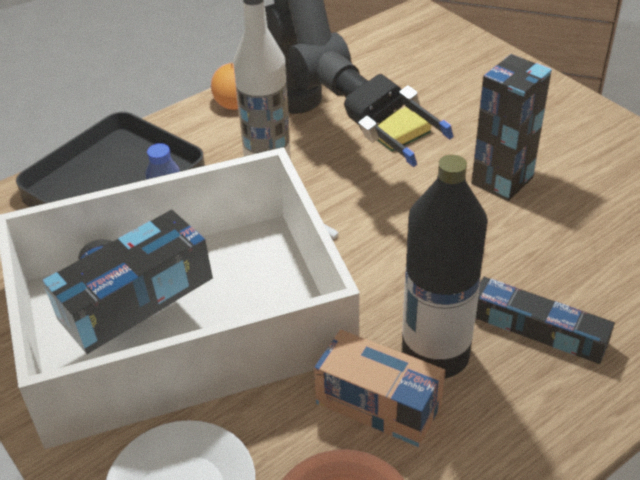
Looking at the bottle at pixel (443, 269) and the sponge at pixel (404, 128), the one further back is the sponge.
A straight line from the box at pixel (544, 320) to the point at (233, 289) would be 418 mm long.
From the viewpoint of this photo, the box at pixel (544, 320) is 1154 mm away.
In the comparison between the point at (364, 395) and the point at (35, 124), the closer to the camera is the point at (364, 395).
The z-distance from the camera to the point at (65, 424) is 1070 mm.
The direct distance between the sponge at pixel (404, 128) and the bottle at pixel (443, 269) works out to 512 mm.
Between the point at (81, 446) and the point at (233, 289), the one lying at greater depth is the point at (233, 289).
